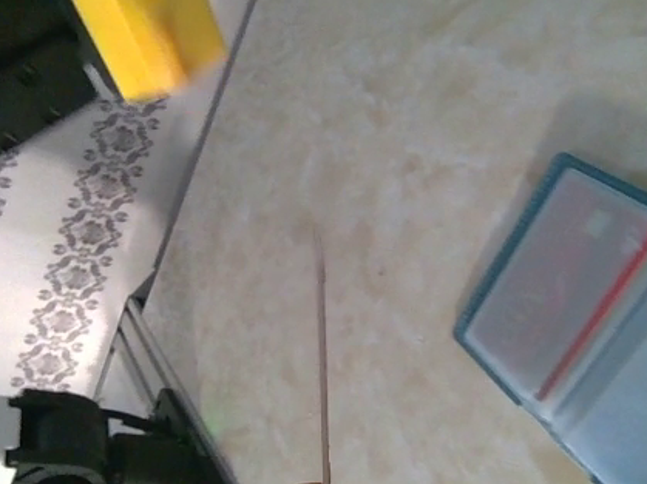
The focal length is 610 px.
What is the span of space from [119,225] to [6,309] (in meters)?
0.164

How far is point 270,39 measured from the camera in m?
0.615

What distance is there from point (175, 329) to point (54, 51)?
46.6 centimetres

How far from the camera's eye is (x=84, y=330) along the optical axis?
76.0 cm

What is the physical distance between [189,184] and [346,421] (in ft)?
1.528

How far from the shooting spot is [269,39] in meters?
0.619

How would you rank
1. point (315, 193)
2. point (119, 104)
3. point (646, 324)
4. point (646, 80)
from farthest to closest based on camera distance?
point (119, 104) → point (315, 193) → point (646, 80) → point (646, 324)

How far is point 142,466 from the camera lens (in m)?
0.465

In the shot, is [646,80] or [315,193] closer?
[646,80]

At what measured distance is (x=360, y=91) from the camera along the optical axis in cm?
45.2

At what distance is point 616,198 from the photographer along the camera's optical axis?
259 mm

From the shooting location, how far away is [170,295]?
0.661m

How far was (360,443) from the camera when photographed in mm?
349

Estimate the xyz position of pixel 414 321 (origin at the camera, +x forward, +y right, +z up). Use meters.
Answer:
(0.339, 0.051, -0.045)

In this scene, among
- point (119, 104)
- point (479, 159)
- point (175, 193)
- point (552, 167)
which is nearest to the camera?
point (552, 167)

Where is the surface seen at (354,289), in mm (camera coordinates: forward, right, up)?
(393, 20, -31)

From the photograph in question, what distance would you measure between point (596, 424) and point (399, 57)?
279 mm

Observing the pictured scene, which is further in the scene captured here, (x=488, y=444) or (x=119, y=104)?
(x=119, y=104)

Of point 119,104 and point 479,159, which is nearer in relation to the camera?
point 479,159

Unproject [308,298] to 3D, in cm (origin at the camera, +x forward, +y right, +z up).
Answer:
(43.5, -1.1, -4.1)

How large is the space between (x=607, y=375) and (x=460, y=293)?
0.312 ft

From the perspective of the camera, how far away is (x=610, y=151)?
10.57 inches

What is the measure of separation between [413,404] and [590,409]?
106 millimetres
